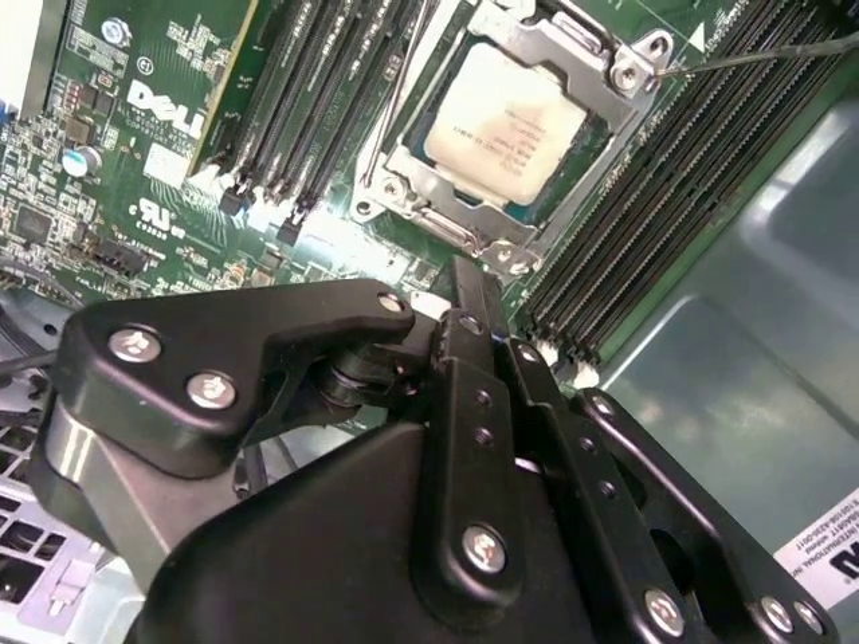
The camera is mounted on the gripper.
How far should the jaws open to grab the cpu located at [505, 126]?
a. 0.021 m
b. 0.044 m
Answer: b
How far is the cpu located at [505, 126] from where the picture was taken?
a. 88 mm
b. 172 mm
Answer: b
